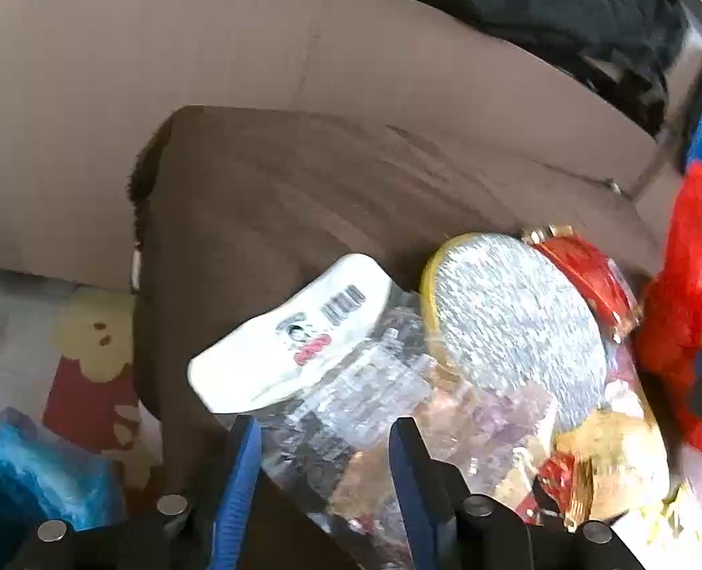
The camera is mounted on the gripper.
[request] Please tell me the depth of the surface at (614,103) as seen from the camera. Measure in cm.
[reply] approx. 37.0 cm
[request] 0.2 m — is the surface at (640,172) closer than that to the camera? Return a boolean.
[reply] false
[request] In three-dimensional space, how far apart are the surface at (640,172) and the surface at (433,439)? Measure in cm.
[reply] approx. 50.7 cm
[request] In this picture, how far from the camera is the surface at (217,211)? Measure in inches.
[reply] approx. 7.5 in
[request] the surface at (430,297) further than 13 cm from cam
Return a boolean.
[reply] true
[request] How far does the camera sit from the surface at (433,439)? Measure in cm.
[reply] approx. 13.4 cm
